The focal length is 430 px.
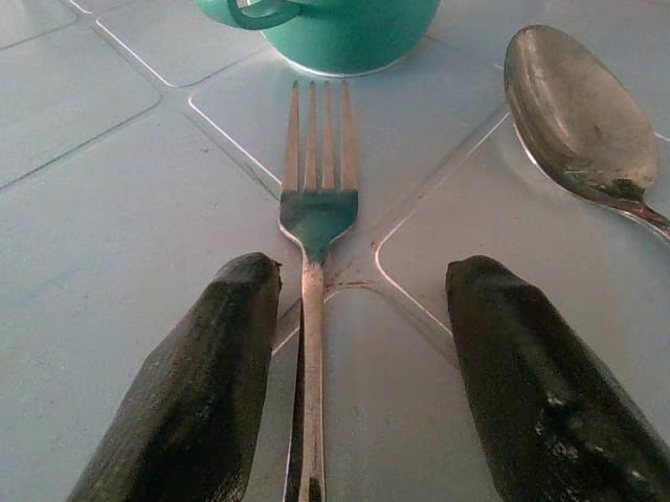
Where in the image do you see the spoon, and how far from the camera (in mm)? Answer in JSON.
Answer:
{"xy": [571, 116], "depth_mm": 118}

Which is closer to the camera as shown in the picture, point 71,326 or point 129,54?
point 71,326

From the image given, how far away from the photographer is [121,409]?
0.061 meters

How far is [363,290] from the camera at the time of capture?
10.8 cm

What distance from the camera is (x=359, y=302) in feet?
0.347

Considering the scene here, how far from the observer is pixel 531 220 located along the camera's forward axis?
4.73 inches

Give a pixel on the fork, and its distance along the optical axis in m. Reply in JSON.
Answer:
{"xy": [315, 209], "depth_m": 0.122}

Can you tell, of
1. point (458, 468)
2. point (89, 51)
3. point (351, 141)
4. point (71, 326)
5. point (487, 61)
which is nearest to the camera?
point (458, 468)

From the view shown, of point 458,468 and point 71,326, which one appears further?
point 71,326

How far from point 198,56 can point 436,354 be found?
0.550 feet

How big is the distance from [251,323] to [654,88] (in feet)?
0.560

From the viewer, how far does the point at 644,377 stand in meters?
0.090

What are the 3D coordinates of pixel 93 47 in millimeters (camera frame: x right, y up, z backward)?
(-119, 95, -206)

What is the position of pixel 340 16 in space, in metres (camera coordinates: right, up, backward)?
(0.001, 0.073, -0.135)

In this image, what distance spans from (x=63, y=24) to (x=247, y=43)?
0.114 meters

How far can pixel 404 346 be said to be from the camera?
0.321ft

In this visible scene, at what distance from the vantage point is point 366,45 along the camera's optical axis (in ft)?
0.478

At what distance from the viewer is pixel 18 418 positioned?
0.093m
